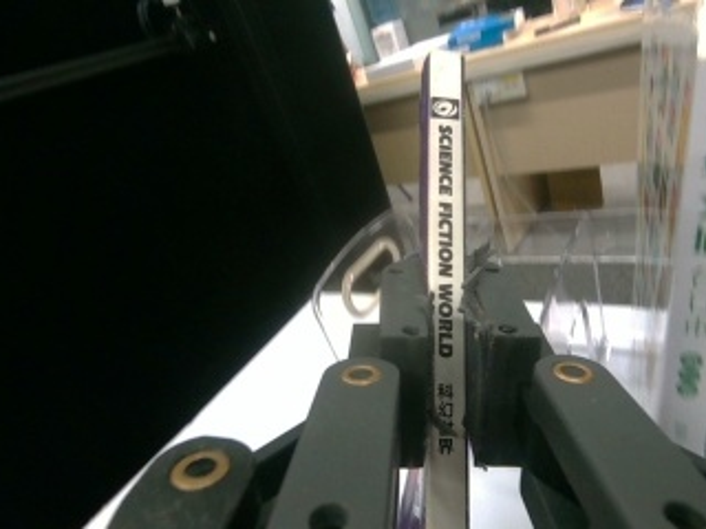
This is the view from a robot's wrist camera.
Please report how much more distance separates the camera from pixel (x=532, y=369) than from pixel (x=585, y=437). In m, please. 0.020 metres.
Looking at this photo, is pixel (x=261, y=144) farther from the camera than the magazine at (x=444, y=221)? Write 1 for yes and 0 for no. 1
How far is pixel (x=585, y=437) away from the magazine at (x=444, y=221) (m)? 0.049 metres.
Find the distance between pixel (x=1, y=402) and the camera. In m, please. 1.105 metres.
